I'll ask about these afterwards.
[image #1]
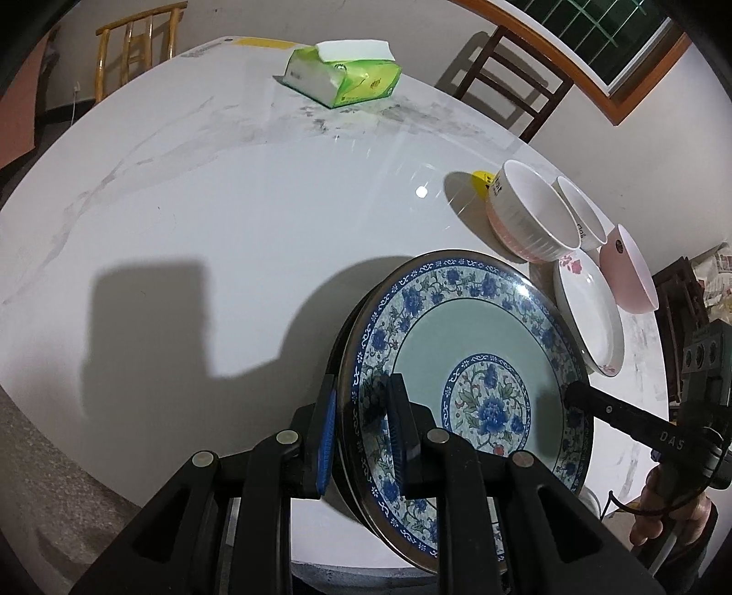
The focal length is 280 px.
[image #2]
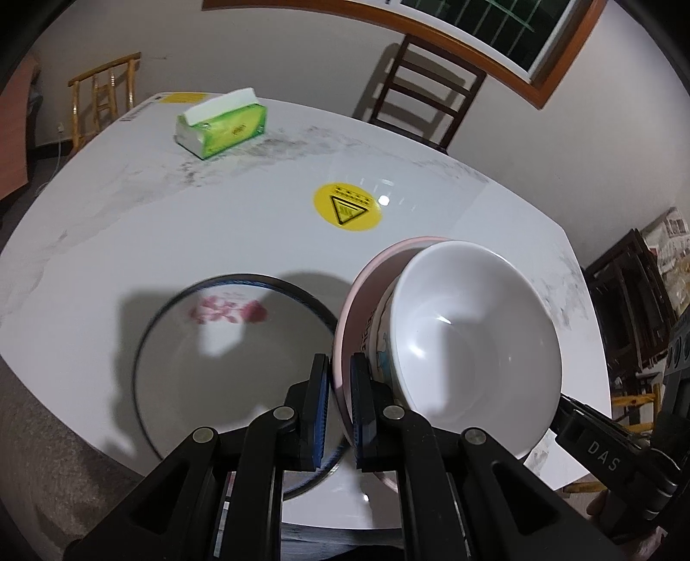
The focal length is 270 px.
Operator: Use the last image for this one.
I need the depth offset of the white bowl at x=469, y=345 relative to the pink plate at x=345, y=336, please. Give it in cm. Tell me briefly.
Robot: Something like 3.5cm.
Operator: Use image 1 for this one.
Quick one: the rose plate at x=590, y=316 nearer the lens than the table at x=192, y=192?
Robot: No
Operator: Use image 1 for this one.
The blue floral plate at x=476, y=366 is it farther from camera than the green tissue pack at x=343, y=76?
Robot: No
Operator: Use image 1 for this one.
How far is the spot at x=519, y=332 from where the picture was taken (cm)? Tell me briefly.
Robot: The spot at x=519, y=332 sits about 17.7cm away.
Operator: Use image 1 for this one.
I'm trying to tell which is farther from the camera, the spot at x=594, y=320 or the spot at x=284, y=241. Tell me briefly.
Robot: The spot at x=594, y=320 is more distant.
